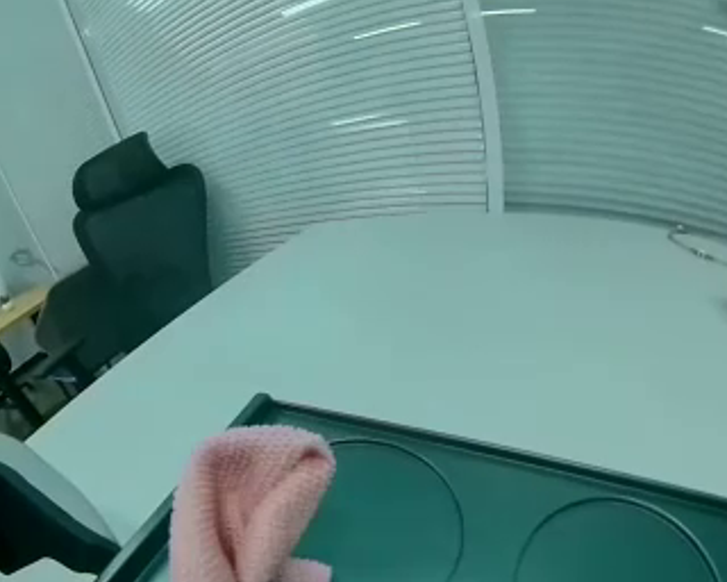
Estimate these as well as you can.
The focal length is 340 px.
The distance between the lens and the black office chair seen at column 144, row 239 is 92.5 centimeters.
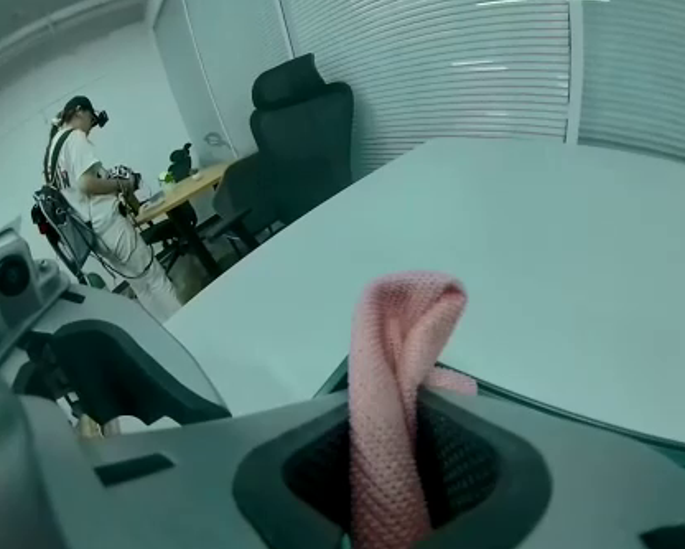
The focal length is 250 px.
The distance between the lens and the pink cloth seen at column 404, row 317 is 9.7 centimeters.
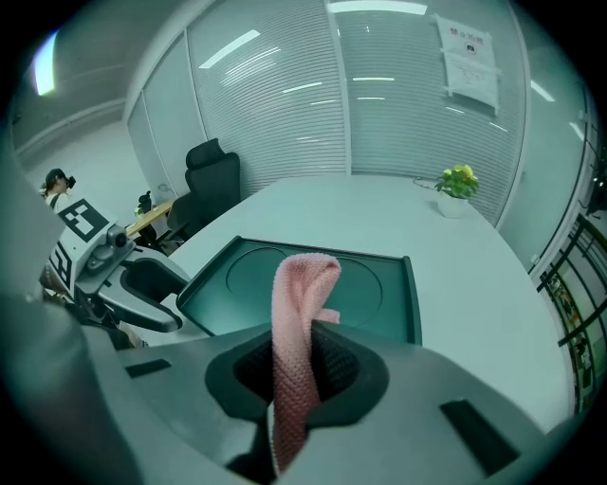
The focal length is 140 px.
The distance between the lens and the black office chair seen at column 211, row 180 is 89.2 centimeters.
